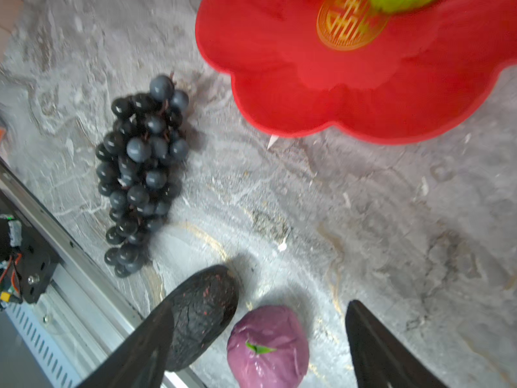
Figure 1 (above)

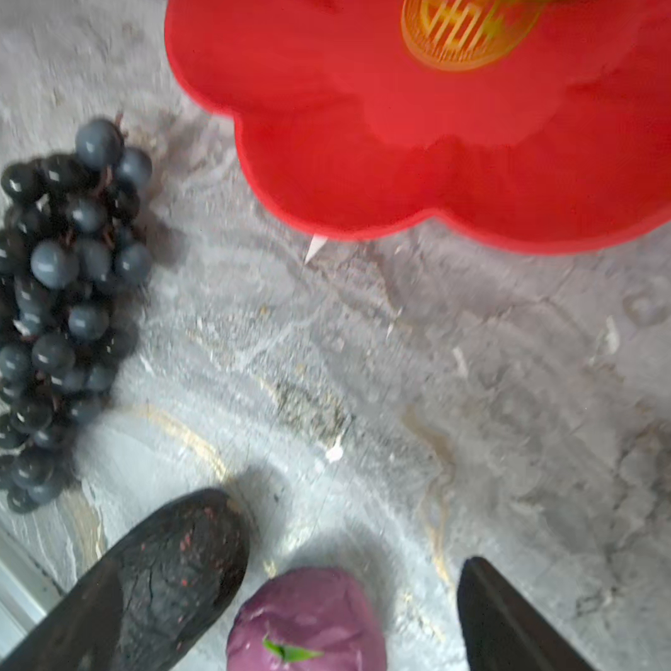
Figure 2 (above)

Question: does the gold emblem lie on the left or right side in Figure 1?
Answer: right

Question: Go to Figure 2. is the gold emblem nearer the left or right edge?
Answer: right

